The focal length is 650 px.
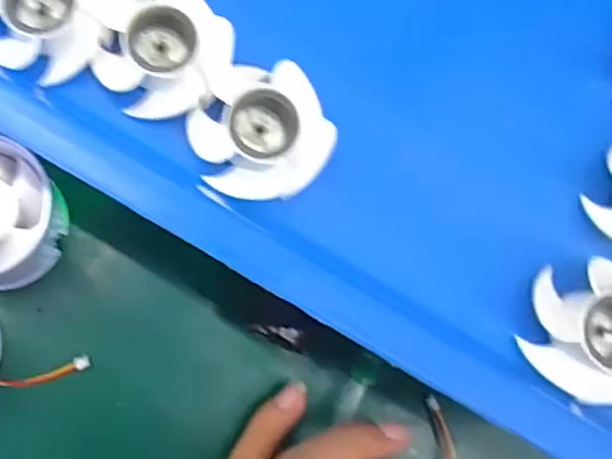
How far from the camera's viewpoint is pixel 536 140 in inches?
9.96

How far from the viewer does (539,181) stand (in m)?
0.250

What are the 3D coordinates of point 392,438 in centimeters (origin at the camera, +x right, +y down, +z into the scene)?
(2.8, 7.7, 25.9)

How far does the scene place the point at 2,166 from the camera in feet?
0.734

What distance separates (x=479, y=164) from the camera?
0.253 metres

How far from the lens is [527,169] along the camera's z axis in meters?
0.251

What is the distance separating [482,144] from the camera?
0.254 metres

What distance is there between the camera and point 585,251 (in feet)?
0.796

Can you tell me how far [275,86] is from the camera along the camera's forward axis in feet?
0.679

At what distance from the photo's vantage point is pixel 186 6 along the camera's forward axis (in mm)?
204
